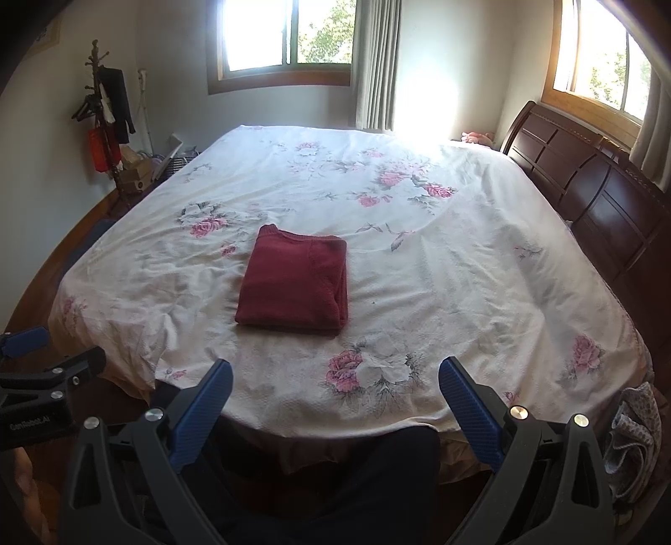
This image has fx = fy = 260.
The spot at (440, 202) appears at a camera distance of 0.901 metres.
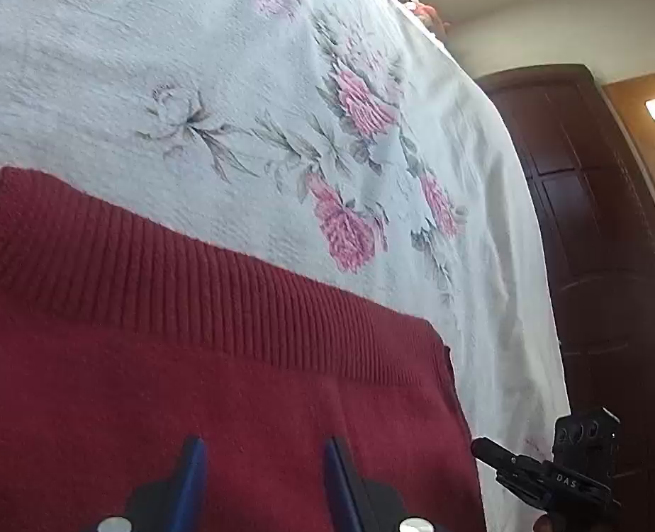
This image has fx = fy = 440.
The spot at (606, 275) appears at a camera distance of 1.070 metres.
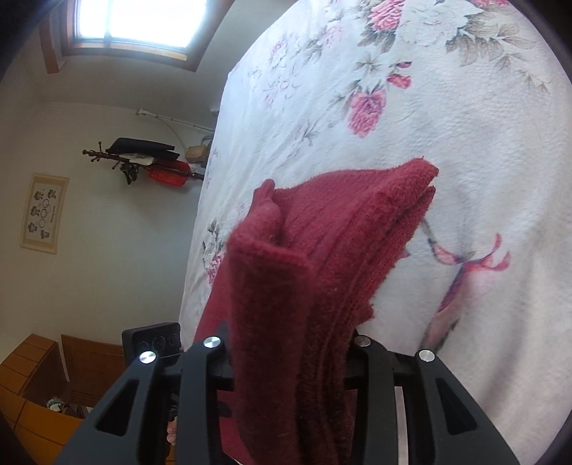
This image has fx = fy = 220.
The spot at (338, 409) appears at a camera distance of 0.074 metres.
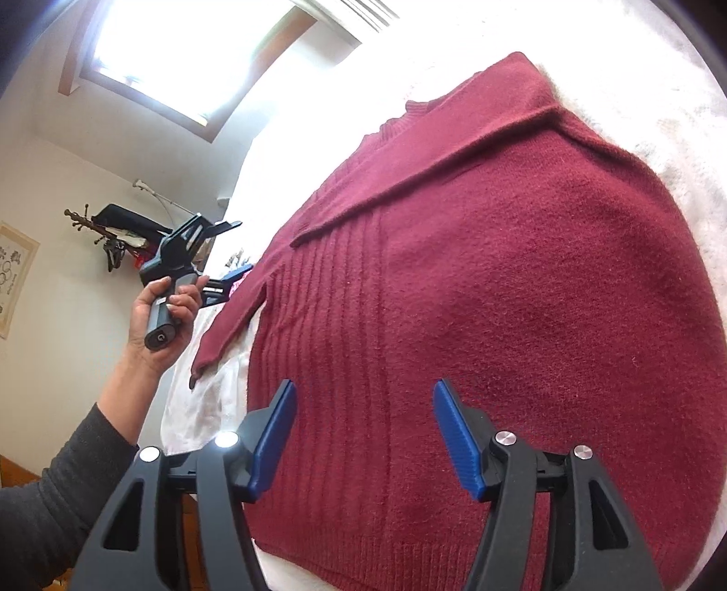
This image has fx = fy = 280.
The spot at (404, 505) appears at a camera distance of 0.159 metres.
